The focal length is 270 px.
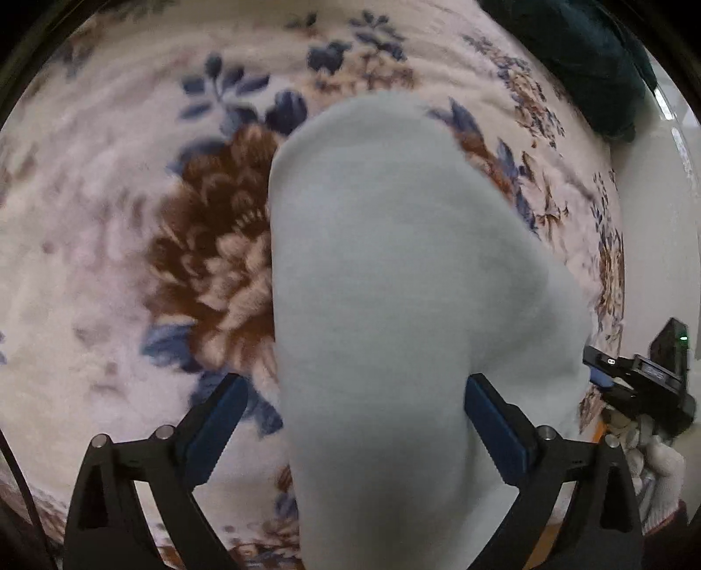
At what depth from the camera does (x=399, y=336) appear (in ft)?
0.343

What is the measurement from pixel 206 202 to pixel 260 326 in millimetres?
78

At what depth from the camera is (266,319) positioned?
0.475 ft

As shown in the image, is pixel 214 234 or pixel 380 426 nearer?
pixel 380 426

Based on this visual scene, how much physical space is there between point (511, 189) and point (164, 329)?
30.4 cm

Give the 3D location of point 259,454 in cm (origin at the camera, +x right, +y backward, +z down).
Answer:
(-5.9, -14.1, 10.0)

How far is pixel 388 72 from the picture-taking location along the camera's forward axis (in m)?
0.164

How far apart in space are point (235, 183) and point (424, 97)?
0.174 metres

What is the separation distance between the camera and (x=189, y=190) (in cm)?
12.4

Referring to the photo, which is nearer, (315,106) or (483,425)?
(483,425)

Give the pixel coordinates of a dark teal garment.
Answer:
[583,66]

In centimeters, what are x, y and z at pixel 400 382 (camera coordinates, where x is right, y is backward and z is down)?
(2.0, -10.3, 3.5)

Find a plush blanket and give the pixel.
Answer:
(110, 246)

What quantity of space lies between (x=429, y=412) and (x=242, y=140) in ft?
0.586

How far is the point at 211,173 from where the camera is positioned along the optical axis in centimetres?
12.8

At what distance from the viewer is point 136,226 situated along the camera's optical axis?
0.368 feet

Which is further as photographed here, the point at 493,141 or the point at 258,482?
the point at 493,141

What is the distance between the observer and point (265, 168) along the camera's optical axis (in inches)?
5.53

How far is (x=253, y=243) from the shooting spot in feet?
0.462
